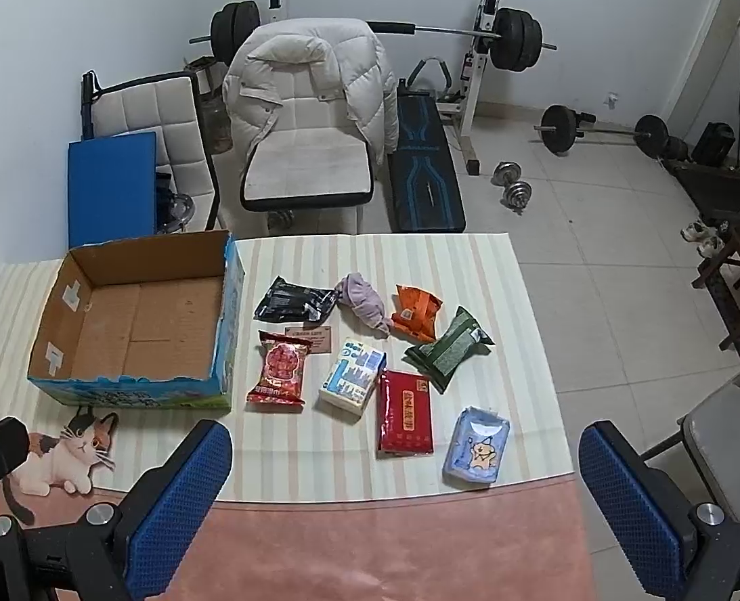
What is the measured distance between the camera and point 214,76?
1.765 meters

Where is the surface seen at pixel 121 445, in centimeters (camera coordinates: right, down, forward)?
(-39.1, 22.2, 53.6)

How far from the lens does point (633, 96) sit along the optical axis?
2.127 meters

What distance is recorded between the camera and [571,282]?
1634 millimetres

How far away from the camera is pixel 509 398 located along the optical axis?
1.963 ft

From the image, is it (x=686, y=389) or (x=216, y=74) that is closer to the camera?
(x=686, y=389)

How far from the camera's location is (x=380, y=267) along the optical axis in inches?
28.82

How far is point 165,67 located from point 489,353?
1.814 meters

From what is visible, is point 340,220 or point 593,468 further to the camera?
point 340,220

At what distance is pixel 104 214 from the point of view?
1.031 meters

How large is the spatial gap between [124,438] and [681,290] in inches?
87.25

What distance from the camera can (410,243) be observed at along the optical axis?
2.512ft

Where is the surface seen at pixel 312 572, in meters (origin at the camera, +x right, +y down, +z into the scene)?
(-0.082, 0.353, 0.456)

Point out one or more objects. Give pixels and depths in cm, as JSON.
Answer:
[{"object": "orange pack", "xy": [417, 310], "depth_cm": 63.3}, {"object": "empty open cardboard box", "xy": [138, 319], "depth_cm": 65.3}, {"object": "red snack bag", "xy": [278, 369], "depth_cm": 59.3}, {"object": "green pack", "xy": [449, 347], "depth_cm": 60.8}, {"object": "blue tissue pack", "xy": [476, 447], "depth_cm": 53.1}, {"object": "red tissue pack", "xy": [405, 413], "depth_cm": 56.4}]

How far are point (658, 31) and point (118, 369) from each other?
298.1 centimetres

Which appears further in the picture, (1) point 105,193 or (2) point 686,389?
(2) point 686,389

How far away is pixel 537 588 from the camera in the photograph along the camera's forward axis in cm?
43.6

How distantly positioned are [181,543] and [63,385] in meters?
0.581
